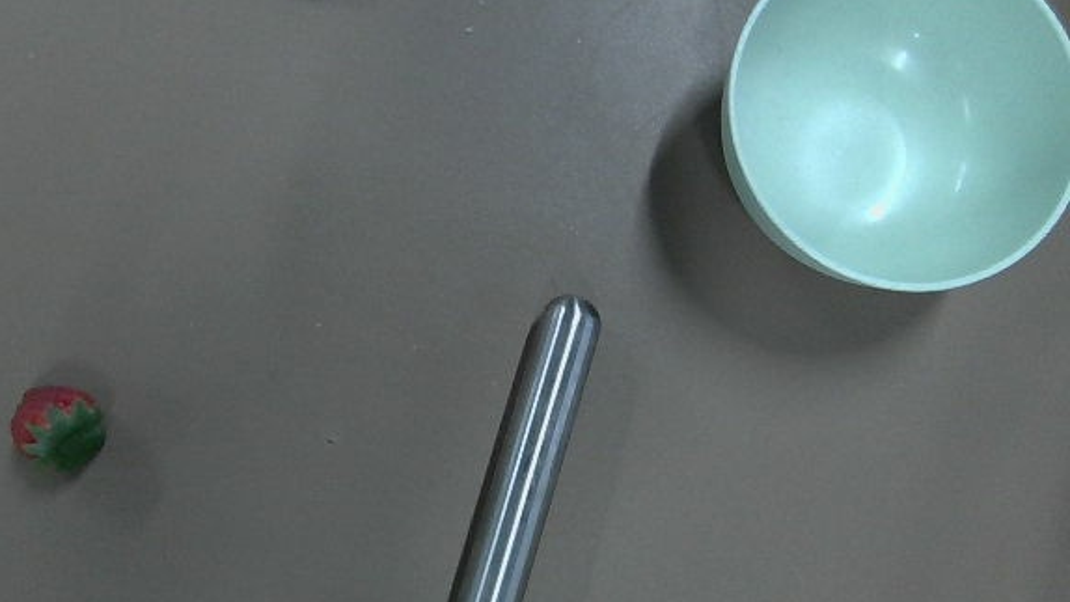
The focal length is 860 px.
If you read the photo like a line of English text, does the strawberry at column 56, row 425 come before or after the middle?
Before.

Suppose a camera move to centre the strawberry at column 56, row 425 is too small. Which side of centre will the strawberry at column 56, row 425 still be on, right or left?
Left.

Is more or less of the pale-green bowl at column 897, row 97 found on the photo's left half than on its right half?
Less.

